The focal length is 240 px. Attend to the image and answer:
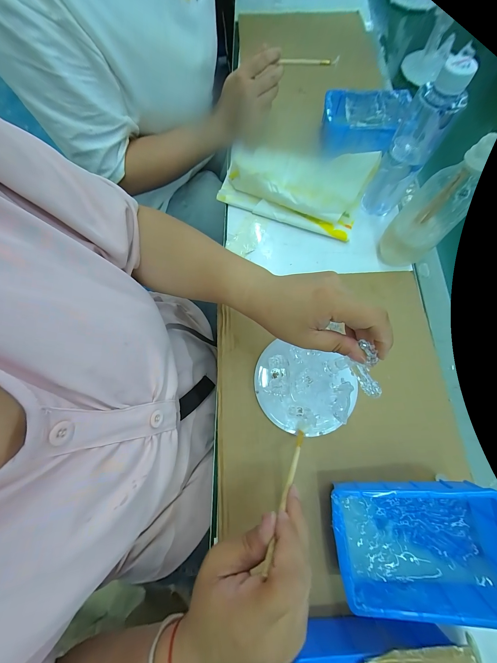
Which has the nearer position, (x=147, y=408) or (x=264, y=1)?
(x=147, y=408)

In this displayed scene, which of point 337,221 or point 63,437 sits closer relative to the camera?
point 63,437

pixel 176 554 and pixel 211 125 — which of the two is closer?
pixel 176 554

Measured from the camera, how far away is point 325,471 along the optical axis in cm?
29.0

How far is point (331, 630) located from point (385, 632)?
1.87 inches

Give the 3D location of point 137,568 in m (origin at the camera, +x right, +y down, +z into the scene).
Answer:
(-0.149, 0.317, 0.323)

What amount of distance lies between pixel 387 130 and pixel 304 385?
0.437 meters

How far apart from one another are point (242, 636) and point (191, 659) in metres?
0.062

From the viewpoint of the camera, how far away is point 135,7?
1.397ft

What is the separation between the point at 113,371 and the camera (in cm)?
18.5

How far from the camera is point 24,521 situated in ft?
0.457

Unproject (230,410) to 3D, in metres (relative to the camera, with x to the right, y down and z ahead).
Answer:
(-0.023, 0.103, 0.314)

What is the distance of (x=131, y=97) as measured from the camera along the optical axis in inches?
15.19

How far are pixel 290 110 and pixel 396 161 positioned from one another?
32.5 centimetres

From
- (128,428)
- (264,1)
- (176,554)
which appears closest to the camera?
(128,428)

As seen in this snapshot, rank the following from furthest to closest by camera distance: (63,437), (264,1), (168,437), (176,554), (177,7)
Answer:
(264,1) → (177,7) → (176,554) → (168,437) → (63,437)

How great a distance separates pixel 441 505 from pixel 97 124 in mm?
664

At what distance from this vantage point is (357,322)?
0.605ft

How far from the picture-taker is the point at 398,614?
0.676 feet

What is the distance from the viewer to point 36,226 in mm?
169

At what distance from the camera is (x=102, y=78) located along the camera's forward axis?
1.130 feet

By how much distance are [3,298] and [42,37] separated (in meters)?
0.370

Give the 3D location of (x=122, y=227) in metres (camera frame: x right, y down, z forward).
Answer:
(-0.122, -0.101, 0.234)
